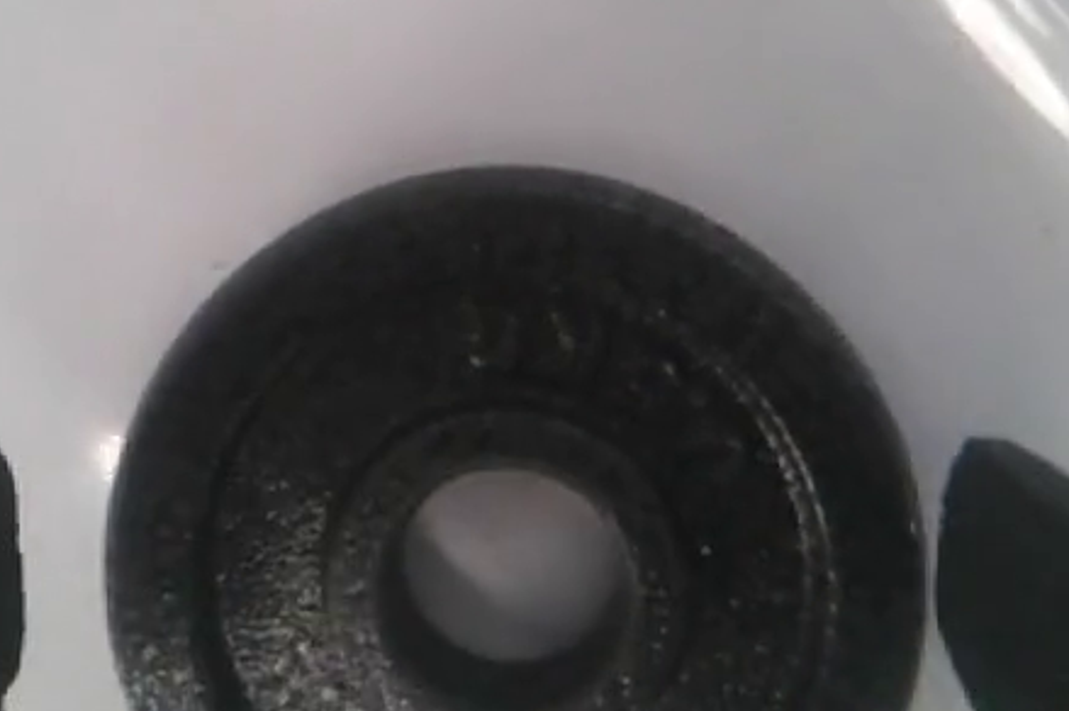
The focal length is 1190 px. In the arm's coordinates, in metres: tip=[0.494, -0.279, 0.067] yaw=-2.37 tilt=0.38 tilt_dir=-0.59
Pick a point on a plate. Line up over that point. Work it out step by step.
Plate: pixel (519, 529)
Spot straight below the gripper: (497, 472)
Offset right in the image ≈ 0.003 m
Offset up in the image ≈ -0.007 m
Image right, in the arm's axes = (cos(yaw), sin(yaw)) = (cos(-2.37), sin(-2.37)) = (-0.717, -0.697)
Image up, in the arm's axes = (-sin(yaw), cos(yaw)) = (0.697, -0.717)
Move = offset right × image right + offset up × image up = 0.003 × (-0.717, -0.697) + (-0.007) × (0.697, -0.717) = (-0.007, 0.003) m
Goal = tip + move = (0.494, -0.279) + (-0.007, 0.003) = (0.487, -0.276) m
Length of the move = √((-0.007)² + 0.003²) = 0.008 m
Already lined up (within 0.02 m)? 0.008 < 0.02, so yes
